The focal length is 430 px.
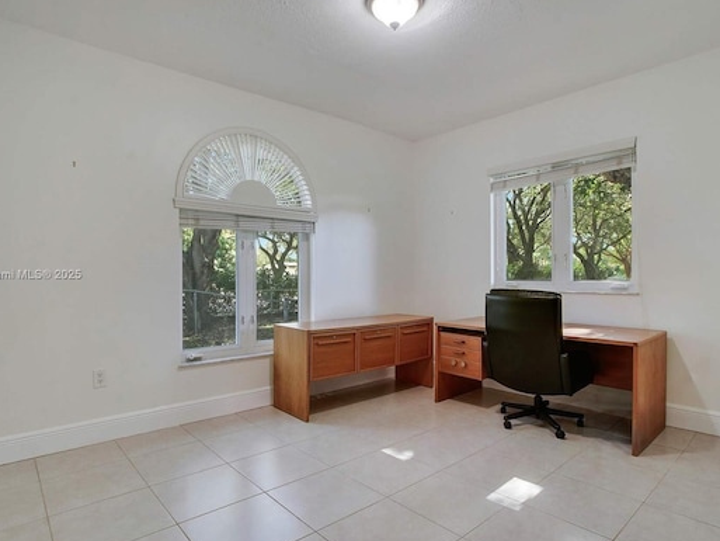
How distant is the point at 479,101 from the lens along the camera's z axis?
3.84 metres

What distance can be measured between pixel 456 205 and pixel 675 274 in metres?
2.00

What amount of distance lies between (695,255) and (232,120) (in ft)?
11.9

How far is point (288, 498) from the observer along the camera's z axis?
2.14m

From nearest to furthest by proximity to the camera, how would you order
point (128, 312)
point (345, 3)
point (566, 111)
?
point (345, 3)
point (128, 312)
point (566, 111)

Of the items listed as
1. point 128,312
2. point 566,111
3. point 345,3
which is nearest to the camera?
point 345,3

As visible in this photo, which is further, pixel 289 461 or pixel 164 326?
pixel 164 326

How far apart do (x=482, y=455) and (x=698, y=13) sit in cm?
293

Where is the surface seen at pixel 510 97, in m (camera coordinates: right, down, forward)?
(1.29, -1.49, 3.76)

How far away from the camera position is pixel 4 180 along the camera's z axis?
2551 millimetres

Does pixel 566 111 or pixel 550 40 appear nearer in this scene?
pixel 550 40

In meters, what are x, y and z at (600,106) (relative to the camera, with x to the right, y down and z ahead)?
(1.94, -1.33, 3.54)

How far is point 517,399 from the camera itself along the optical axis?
3.90 metres

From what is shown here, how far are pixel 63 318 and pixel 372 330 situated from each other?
2269 millimetres

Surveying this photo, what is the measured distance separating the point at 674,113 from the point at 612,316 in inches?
61.3

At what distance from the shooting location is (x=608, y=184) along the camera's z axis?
3.56 metres

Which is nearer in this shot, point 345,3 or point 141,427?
point 345,3

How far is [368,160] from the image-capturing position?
456cm

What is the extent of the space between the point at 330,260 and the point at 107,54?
237cm

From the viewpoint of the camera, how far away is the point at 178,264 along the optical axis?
323 centimetres

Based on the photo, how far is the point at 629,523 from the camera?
6.36 ft

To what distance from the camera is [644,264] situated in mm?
3305

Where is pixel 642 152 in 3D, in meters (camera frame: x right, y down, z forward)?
(2.14, -0.89, 3.32)
